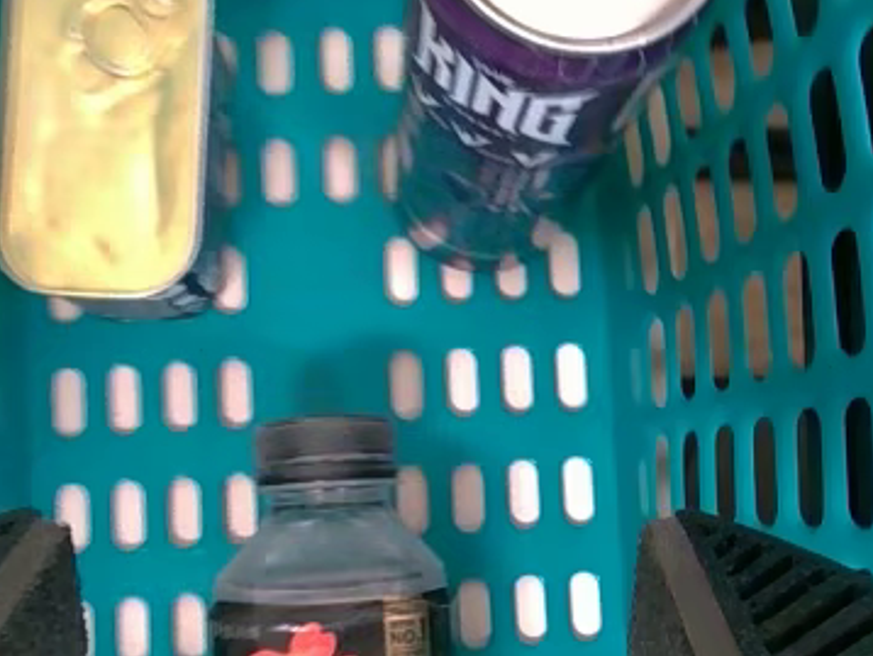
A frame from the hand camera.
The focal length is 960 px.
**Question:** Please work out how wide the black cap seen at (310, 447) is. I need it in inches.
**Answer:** 0.7

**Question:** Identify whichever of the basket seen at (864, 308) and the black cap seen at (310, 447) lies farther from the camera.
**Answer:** black cap

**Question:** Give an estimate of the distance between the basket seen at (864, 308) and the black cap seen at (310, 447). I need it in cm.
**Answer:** 13.8

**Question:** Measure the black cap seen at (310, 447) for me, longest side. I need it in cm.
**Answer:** 3.7

